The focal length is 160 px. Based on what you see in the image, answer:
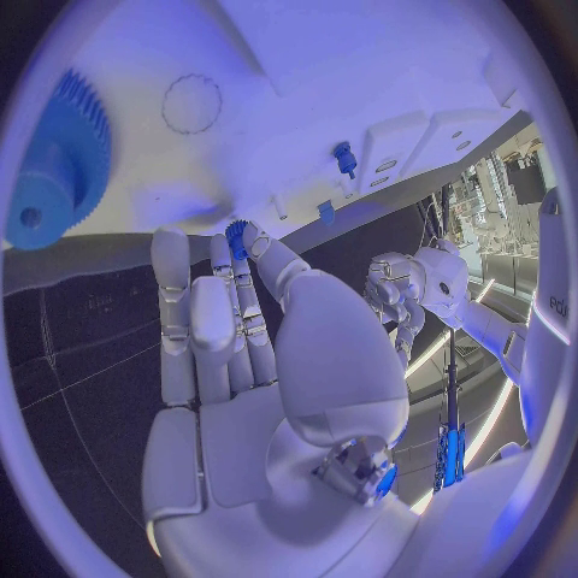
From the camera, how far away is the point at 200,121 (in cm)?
4.9

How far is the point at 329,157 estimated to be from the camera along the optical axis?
0.11m

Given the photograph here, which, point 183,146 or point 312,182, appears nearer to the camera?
point 183,146

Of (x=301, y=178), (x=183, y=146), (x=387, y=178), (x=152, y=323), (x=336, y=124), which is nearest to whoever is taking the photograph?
(x=183, y=146)

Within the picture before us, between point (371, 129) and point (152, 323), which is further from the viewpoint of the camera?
point (152, 323)

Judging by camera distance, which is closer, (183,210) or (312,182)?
(183,210)

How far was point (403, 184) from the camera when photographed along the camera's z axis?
228 millimetres

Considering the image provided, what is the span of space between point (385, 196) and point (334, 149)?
0.26m

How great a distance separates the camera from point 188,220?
0.12 metres

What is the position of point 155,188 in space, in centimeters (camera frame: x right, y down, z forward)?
(-7.1, -4.5, 6.8)

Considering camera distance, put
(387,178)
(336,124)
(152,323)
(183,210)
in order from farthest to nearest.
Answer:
(152,323)
(387,178)
(183,210)
(336,124)

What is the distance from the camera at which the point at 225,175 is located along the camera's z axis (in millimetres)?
90

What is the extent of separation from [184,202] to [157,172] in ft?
0.12

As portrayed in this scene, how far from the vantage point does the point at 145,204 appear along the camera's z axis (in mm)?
72

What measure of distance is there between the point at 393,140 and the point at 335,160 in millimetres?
51

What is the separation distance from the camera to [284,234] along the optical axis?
297 millimetres

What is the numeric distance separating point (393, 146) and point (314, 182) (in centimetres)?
7.9

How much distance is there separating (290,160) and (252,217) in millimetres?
79

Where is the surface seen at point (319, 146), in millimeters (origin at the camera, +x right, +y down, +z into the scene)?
(26, -80, 95)

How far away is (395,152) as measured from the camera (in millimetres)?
106

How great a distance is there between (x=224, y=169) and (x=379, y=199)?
328 millimetres

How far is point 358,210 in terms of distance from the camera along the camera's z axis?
318mm

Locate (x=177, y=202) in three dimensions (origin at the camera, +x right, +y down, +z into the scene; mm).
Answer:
(-71, -46, 90)
